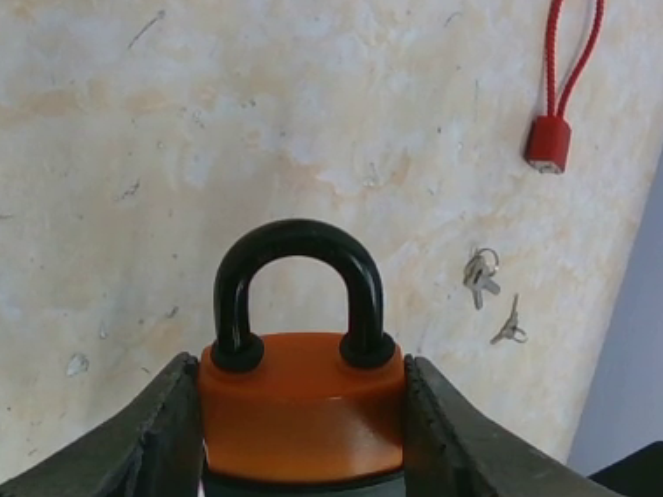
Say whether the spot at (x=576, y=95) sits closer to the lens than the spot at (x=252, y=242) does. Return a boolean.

False

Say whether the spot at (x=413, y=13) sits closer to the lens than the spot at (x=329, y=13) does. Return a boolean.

False

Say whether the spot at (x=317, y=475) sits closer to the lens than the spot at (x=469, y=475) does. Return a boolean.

False

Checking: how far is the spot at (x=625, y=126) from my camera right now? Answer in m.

0.601 metres

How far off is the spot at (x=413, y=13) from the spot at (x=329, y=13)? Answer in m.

0.063 metres

